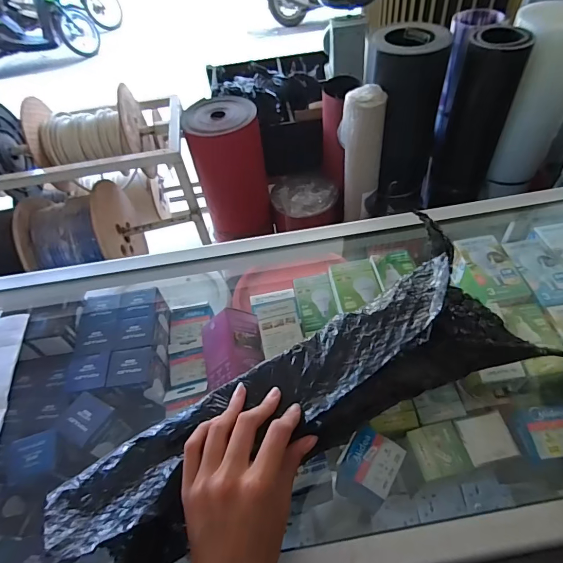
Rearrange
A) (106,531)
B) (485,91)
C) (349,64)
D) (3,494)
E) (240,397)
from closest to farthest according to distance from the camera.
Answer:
(106,531) → (240,397) → (3,494) → (485,91) → (349,64)

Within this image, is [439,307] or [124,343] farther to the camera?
[124,343]

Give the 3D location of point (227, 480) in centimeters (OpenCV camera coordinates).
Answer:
(-3.4, 12.7, 23.3)

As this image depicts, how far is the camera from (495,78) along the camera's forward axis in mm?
1092

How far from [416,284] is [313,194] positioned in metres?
1.182

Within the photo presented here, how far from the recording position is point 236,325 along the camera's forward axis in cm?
52.2

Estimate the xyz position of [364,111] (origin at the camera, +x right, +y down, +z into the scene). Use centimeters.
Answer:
(24.1, -48.5, 111.9)

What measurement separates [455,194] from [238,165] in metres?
0.778

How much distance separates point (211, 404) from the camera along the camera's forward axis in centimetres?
30.2

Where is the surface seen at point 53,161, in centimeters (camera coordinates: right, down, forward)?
(-67.5, -35.1, 118.6)

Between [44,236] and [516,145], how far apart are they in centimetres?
158.6

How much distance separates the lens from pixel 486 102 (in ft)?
3.777

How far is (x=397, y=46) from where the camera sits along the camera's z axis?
1.130 m

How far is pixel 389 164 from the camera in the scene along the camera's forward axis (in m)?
1.343

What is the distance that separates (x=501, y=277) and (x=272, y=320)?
32.5cm

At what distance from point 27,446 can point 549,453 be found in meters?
0.595

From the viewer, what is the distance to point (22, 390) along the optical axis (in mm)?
500

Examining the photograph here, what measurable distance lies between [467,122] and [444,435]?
1.101m

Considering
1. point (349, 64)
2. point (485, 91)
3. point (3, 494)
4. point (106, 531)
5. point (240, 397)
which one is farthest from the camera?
point (349, 64)

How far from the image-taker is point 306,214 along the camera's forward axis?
143.9 cm

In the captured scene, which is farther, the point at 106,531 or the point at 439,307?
the point at 439,307

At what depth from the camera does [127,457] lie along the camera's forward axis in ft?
0.912

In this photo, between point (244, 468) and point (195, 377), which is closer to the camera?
point (244, 468)
